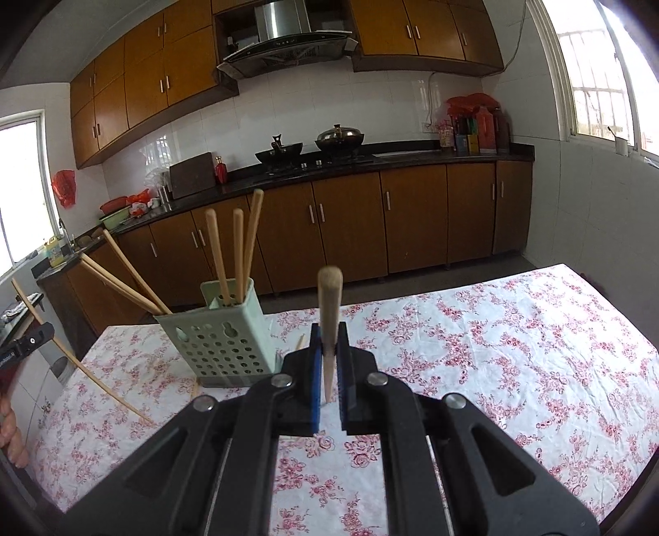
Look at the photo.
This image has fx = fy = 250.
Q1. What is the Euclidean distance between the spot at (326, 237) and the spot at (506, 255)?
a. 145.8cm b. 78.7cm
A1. a

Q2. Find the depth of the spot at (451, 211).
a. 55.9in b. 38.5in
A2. a

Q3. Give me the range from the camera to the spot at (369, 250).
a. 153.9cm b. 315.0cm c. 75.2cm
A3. a

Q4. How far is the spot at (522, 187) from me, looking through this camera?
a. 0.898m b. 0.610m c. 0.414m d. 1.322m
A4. d

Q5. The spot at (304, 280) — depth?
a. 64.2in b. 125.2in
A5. a

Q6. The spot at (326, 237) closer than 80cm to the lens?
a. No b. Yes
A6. a

